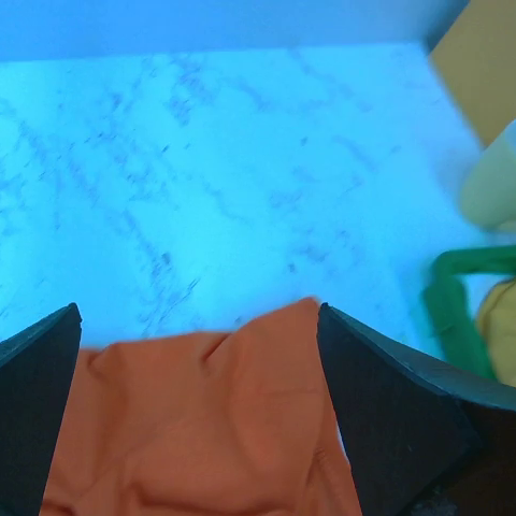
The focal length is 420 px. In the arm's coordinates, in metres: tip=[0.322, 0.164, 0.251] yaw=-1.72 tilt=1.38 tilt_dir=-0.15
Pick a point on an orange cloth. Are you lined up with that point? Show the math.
Orange cloth: pixel (196, 424)
Going straight down, the gripper lands at: (193, 413)
Gap right in the image ≈ 0.002 m
Gap up in the image ≈ -0.008 m
Image right, in the arm's axes = (cos(yaw), sin(yaw)) = (cos(-1.72), sin(-1.72)) = (-0.149, -0.989)
Image up, in the arm's axes = (-sin(yaw), cos(yaw)) = (0.989, -0.149)
Move = gap right × image right + gap up × image up = 0.002 × (-0.149, -0.989) + (-0.008) × (0.989, -0.149) = (-0.008, -0.001) m
New position = tip + move = (0.322, 0.164) + (-0.008, -0.001) = (0.314, 0.163) m
Distance to move = √((-0.008)² + (-0.001)²) = 0.008 m
Lined up (within 0.02 m)? 0.008 < 0.02, so yes
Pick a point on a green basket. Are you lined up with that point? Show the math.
Green basket: pixel (463, 344)
Going straight down, the gripper lands at: (193, 413)
Gap right in the image ≈ 0.223 m
Gap up in the image ≈ 0.050 m
Image right, in the arm's axes = (cos(yaw), sin(yaw)) = (cos(-1.72), sin(-1.72)) = (-0.149, -0.989)
Image up, in the arm's axes = (-sin(yaw), cos(yaw)) = (0.989, -0.149)
Move = gap right × image right + gap up × image up = 0.223 × (-0.149, -0.989) + 0.050 × (0.989, -0.149) = (0.016, -0.228) m
New position = tip + move = (0.322, 0.164) + (0.016, -0.228) = (0.338, -0.064) m
Distance to move = √(0.016² + (-0.228)²) = 0.229 m
Lined up (within 0.02 m)? 0.229 ≥ 0.02, so no
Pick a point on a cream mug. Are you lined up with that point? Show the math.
Cream mug: pixel (506, 185)
Going straight down, the gripper lands at: (193, 413)
Gap right in the image ≈ 0.300 m
Gap up in the image ≈ 0.201 m
Image right, in the arm's axes = (cos(yaw), sin(yaw)) = (cos(-1.72), sin(-1.72)) = (-0.149, -0.989)
Image up, in the arm's axes = (-sin(yaw), cos(yaw)) = (0.989, -0.149)
Move = gap right × image right + gap up × image up = 0.300 × (-0.149, -0.989) + 0.201 × (0.989, -0.149) = (0.154, -0.327) m
New position = tip + move = (0.322, 0.164) + (0.154, -0.327) = (0.476, -0.163) m
Distance to move = √(0.154² + (-0.327)²) = 0.361 m
Lined up (within 0.02 m)? 0.361 ≥ 0.02, so no
